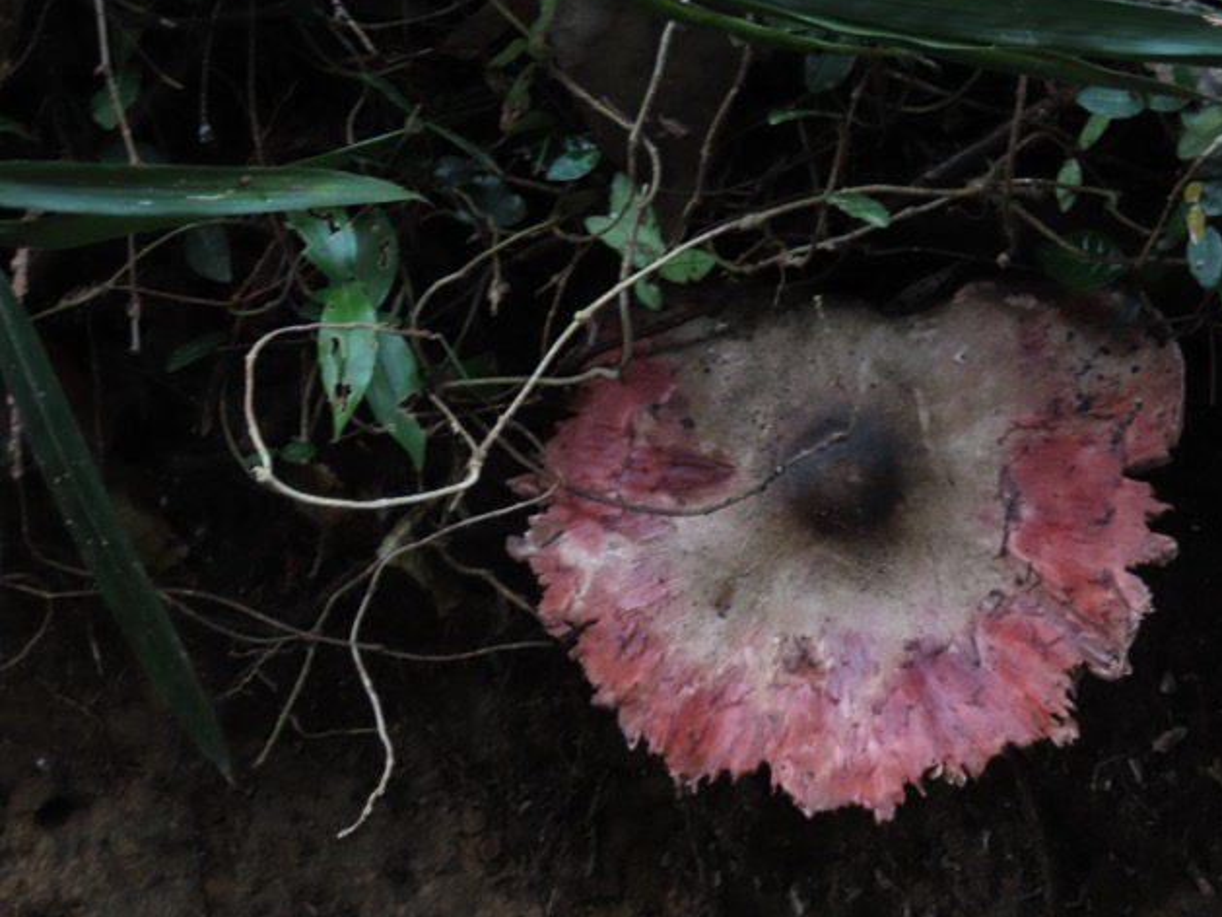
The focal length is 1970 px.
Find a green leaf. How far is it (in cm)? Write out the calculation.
Location: (346, 348)
Opposite edges: (337, 438), (350, 280)
Size in pixels = √((350 - 337)² + (438 - 280)²) = 159 px
Physical size ≈ 2.9 cm
Distance = focal length · physical size / size in pixels = 1970 · 2.9 / 159 = 35.9 cm
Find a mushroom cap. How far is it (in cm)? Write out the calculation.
Location: (855, 535)
Opposite edges: (541, 611), (1164, 453)
Size in pixels = √((1164 - 541)² + (611 - 453)²) = 643 px
Physical size ≈ 12.6 cm
Distance = focal length · physical size / size in pixels = 1970 · 12.6 / 643 = 38.6 cm
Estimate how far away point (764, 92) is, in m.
0.389
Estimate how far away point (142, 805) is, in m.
0.444
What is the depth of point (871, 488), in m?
0.398
